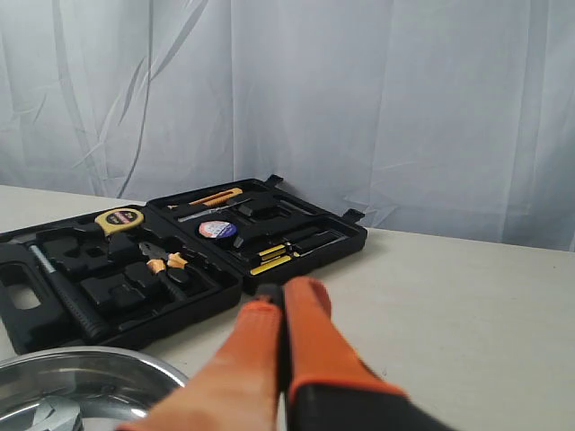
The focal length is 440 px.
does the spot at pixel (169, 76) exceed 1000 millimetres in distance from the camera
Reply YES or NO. NO.
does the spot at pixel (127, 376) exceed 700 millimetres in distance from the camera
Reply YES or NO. NO.
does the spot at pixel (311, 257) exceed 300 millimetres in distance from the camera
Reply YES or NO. YES.
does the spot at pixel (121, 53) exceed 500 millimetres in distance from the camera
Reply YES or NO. YES.
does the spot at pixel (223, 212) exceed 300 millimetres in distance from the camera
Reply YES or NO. YES.
